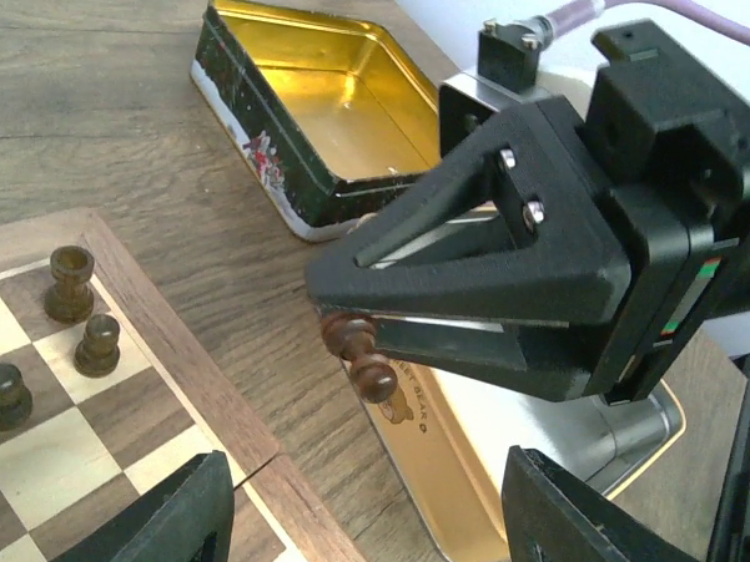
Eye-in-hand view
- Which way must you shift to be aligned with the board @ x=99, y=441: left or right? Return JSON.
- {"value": "left"}
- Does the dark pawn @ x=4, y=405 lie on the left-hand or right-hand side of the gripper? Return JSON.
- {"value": "left"}
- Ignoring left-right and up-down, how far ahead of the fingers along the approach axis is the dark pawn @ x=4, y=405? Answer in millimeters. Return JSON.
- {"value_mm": 51}
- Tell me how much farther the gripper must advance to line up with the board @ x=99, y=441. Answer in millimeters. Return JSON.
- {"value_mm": 63}
